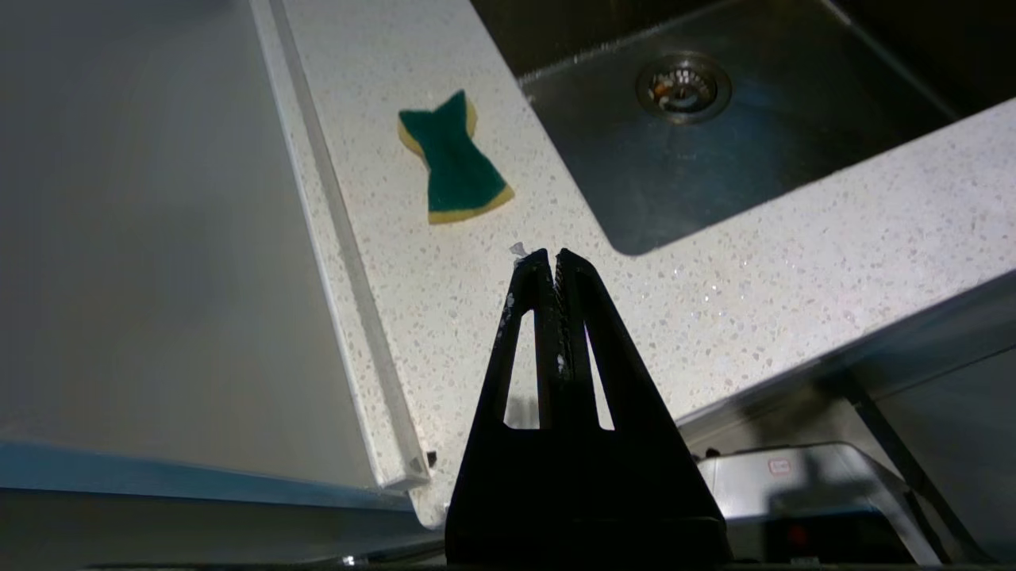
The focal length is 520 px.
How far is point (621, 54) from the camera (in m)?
0.69
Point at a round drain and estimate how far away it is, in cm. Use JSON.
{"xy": [683, 88], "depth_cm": 65.0}
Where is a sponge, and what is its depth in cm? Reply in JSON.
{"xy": [467, 189], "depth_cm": 34.9}
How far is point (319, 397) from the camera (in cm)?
22.4
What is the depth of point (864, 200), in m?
0.32
